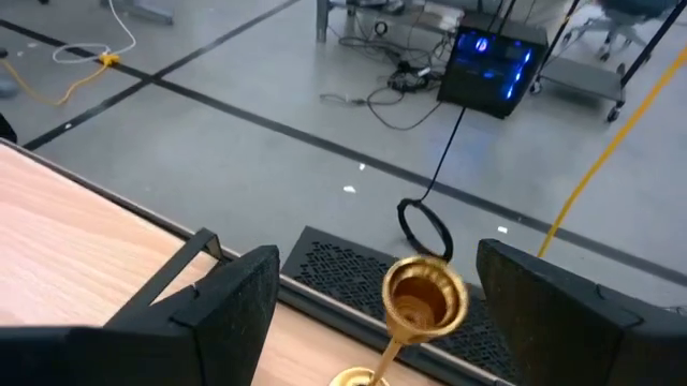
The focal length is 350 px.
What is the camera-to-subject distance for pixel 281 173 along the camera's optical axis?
1.673m

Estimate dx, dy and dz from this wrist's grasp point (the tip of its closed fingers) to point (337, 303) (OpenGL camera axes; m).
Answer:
(-0.018, -0.096, -0.257)

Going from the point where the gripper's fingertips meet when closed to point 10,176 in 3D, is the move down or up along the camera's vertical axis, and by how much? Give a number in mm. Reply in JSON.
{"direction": "up", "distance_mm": 34}

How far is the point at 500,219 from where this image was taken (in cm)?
160.5

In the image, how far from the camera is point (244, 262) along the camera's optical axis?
8.7 cm

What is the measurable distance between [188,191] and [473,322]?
1333 millimetres

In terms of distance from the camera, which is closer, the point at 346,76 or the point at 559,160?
the point at 559,160

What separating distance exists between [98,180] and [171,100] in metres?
0.663

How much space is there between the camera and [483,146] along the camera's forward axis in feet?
6.438

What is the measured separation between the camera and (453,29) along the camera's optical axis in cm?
233.9

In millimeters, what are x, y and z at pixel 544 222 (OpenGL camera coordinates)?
(939, -128, -1617)

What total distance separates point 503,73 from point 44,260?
2.256 metres

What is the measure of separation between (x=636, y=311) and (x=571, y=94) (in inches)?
116.07

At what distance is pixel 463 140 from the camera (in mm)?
1984

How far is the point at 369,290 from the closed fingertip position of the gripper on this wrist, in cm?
59.7

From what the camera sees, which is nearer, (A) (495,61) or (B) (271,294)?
(B) (271,294)

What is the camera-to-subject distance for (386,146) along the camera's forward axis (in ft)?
6.149

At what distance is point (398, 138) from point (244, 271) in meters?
1.903

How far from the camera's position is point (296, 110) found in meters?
2.026

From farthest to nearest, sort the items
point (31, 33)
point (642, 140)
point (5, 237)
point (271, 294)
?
point (31, 33) > point (642, 140) > point (5, 237) > point (271, 294)

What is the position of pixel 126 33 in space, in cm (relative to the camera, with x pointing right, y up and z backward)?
(-159.9, 118.1, -250.0)

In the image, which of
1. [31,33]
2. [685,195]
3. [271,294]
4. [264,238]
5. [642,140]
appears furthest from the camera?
[31,33]

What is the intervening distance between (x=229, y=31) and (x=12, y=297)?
9.343ft

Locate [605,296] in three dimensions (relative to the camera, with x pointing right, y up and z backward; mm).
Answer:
(51, -20, -67)

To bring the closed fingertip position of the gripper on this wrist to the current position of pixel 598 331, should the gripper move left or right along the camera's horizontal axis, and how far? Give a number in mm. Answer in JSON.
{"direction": "right", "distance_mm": 35}

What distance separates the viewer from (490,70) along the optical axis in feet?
6.681
